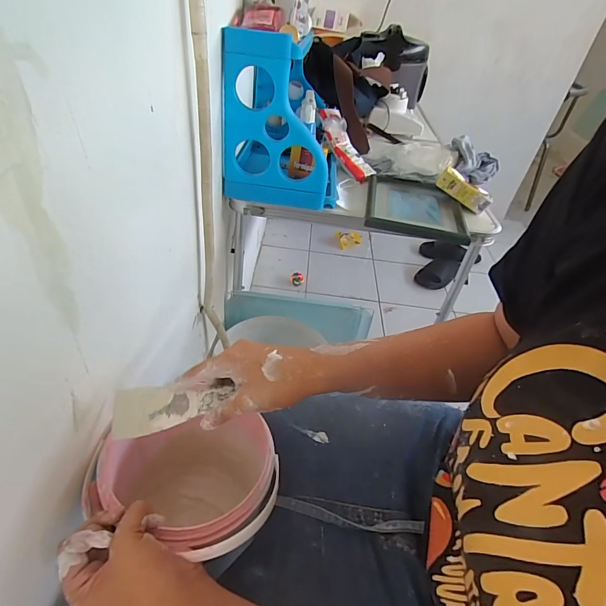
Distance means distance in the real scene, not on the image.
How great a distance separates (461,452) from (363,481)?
7.14 inches

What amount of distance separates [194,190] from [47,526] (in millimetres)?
456

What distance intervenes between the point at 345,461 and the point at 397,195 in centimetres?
63.6

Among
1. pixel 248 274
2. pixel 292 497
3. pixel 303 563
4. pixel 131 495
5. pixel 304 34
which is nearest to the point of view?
pixel 303 563

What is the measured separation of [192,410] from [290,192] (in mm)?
520

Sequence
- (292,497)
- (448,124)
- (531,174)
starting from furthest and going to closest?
(531,174) > (448,124) > (292,497)

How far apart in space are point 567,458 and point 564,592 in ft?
0.192

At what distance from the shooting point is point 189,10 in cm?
42.5

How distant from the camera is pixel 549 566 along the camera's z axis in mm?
195

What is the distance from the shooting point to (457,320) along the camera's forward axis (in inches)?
16.64

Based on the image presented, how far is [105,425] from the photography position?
16.83 inches

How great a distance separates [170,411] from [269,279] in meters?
1.178

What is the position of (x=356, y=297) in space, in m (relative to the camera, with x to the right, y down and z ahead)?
(0.216, -0.028, 1.557)

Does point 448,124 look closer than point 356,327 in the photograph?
No

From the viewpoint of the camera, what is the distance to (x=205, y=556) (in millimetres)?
337

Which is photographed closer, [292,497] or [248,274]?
[292,497]

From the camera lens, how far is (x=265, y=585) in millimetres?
373

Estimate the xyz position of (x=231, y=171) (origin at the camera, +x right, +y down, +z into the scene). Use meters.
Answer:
(-0.147, -0.273, 0.758)

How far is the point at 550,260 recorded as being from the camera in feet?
0.873

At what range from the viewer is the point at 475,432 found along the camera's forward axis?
10.37 inches

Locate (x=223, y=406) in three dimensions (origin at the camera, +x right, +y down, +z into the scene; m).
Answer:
(-0.078, 0.100, 0.373)

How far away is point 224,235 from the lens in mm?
874
